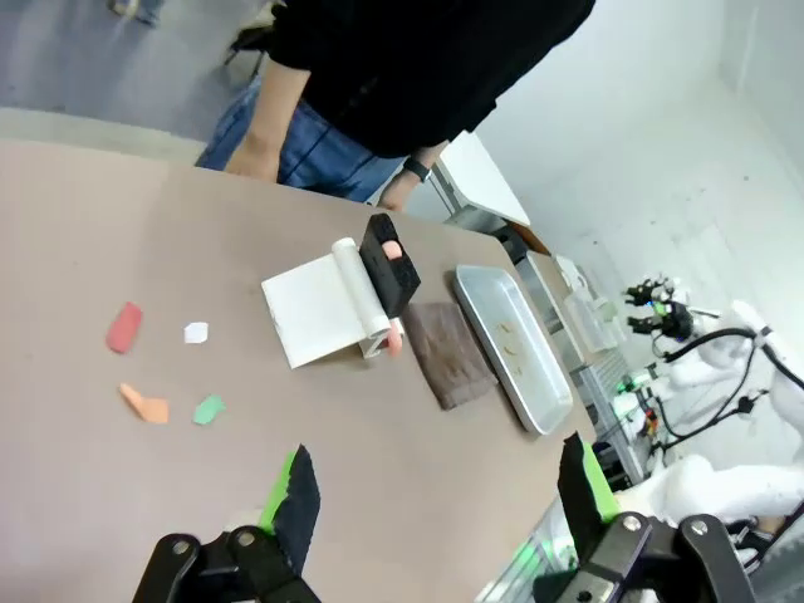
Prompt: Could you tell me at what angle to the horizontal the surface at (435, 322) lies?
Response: about 4°

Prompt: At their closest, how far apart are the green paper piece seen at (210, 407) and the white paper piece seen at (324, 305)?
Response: about 3.8 inches

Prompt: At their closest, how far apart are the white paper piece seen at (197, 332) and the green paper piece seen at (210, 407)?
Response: about 2.0 inches

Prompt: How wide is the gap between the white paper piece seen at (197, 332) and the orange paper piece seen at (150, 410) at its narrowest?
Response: about 2.6 inches

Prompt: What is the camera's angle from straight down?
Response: about 60°

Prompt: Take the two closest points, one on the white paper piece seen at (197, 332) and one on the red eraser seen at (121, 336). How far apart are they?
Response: about 1.7 inches

